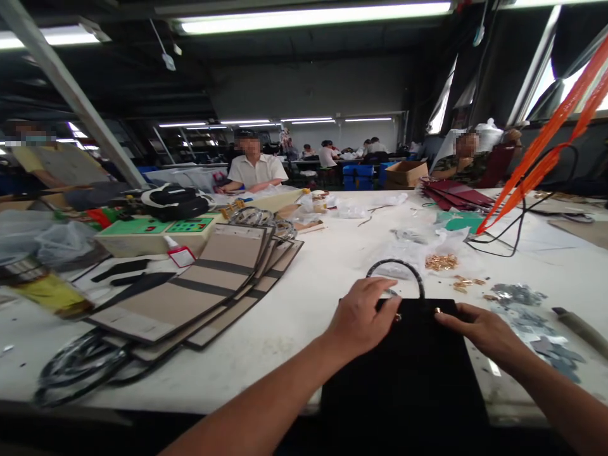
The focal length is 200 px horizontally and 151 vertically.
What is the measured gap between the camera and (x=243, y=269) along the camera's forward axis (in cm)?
66.6

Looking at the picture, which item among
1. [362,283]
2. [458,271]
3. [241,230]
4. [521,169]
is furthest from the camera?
[241,230]

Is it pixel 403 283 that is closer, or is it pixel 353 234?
pixel 403 283

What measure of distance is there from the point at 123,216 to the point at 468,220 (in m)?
1.41

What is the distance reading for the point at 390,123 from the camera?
5364 mm

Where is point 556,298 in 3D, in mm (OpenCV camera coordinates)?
(643, 243, 388)

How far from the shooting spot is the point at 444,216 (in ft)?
2.51

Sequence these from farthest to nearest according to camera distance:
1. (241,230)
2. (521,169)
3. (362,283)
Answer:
1. (241,230)
2. (521,169)
3. (362,283)

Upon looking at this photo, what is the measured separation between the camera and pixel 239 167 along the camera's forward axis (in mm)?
2166

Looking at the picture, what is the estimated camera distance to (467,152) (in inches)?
60.01

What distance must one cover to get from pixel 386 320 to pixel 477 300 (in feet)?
1.24

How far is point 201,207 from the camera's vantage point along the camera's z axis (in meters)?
0.93

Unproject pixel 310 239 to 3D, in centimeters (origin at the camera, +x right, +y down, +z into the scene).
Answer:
(3.4, 6.4, 87.9)

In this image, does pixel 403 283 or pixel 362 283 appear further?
pixel 403 283

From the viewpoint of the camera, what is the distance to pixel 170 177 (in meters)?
5.23

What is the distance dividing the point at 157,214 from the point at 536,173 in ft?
4.00

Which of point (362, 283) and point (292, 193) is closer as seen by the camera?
point (362, 283)

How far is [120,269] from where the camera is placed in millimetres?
831

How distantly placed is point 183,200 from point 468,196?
1481 millimetres

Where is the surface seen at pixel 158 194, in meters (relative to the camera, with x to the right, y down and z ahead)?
(-0.500, -0.156, 0.837)

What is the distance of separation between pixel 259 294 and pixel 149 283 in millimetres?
353

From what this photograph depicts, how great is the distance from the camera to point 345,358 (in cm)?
24.4

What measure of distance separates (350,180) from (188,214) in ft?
10.51
